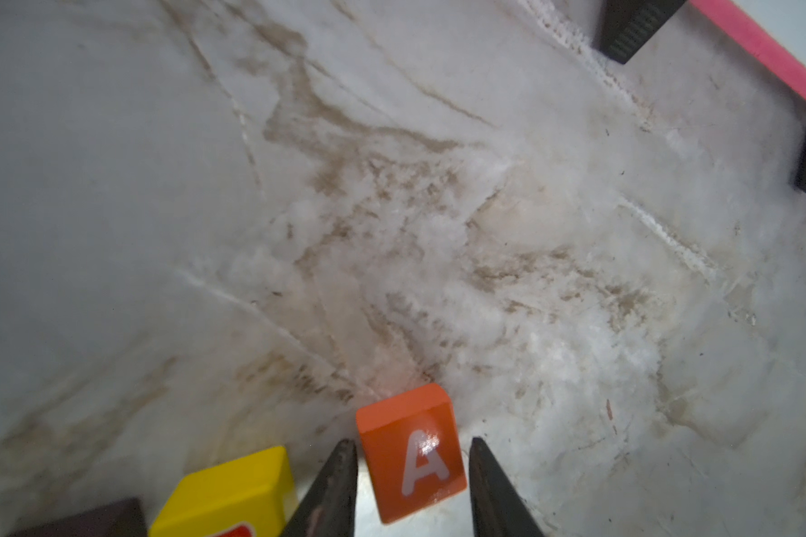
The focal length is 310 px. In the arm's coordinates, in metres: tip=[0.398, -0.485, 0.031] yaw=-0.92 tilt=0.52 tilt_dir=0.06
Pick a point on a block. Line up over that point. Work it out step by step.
Block: at (410, 460)
Going straight down, the gripper lands at: (415, 454)
Error right in the picture ≈ -0.004 m
Error up in the picture ≈ 0.003 m
Picture right, in the arm's axes = (cos(yaw), sin(yaw)) = (cos(-0.92), sin(-0.92)) = (0.606, -0.796)
Picture up, in the arm's axes = (-sin(yaw), cos(yaw)) = (0.796, 0.606)
Move = error right * picture right + error up * picture up = -0.004 * (0.606, -0.796) + 0.003 * (0.796, 0.606) = (0.000, 0.005) m
Target = tip + move = (0.398, -0.485) + (0.000, 0.005) = (0.398, -0.480) m
Distance to move = sqrt(0.000^2 + 0.005^2) = 0.005 m
Already lined up (within 0.02 m)? 0.005 < 0.02, so yes
